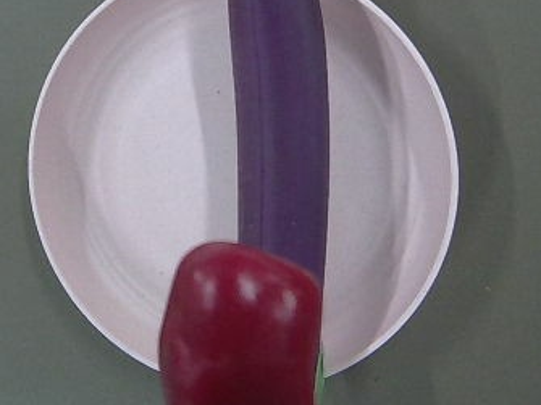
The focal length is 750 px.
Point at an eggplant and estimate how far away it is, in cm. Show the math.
Position in the image: (278, 44)
Edges: (237, 101), (327, 97)
Size in the image = sqrt((327 - 237)**2 + (101 - 97)**2) = 90 px
Real size ~ 3.8 cm
Distance from the camera = focal length * real size / size in the image = 750 * 3.8 / 90 = 31.7 cm
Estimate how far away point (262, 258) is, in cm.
16.1
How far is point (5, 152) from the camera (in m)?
0.404
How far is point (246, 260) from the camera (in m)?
0.158
